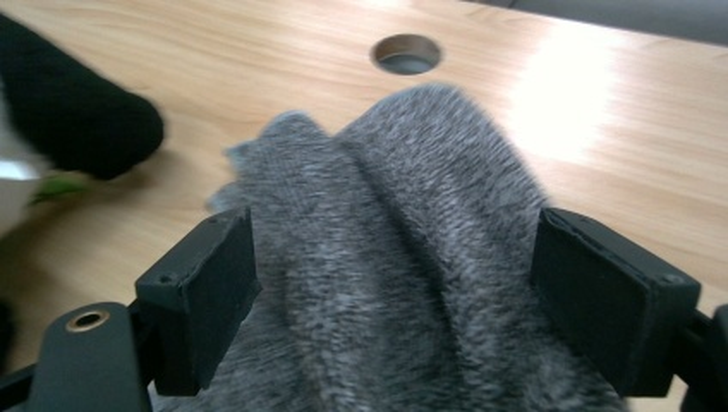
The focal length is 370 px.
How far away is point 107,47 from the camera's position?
0.942ft

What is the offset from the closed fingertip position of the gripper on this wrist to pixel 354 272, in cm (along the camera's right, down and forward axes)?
(-1.1, 1.2, 0.2)

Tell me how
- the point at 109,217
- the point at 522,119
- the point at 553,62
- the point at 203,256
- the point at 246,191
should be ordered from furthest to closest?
the point at 553,62 → the point at 522,119 → the point at 109,217 → the point at 246,191 → the point at 203,256

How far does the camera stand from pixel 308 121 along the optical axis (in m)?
0.178

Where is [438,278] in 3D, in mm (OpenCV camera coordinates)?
(23, 22, 113)

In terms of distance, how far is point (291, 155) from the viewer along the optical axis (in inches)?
6.37

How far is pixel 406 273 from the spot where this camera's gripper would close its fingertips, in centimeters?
2.2

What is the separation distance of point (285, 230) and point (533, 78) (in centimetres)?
19.8

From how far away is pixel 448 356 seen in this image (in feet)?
0.358

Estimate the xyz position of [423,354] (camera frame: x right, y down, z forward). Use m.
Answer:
(0.018, 0.043, 0.108)

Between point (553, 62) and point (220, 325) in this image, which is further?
point (553, 62)

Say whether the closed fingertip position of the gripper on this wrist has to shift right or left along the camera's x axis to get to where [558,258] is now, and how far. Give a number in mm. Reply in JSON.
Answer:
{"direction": "right", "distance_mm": 37}

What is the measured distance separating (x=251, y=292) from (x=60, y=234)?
0.512ft

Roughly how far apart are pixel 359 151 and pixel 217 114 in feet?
0.395

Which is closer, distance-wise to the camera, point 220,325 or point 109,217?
point 220,325

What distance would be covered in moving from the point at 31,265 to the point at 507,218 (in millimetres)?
217

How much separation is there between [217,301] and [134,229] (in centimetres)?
14.1

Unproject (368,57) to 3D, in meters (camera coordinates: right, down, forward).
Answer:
(0.004, -0.105, 0.261)

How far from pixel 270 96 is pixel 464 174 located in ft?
0.509

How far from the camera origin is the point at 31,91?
0.491 feet

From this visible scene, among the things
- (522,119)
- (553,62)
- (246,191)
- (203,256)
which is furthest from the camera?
(553,62)

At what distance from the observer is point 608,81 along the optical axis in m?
0.234

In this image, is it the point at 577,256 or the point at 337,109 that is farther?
the point at 337,109

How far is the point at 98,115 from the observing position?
16.7cm

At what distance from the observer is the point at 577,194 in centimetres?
18.6

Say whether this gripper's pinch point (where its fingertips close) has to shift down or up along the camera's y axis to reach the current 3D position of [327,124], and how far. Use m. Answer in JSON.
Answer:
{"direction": "up", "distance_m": 0.058}

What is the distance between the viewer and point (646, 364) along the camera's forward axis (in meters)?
0.065
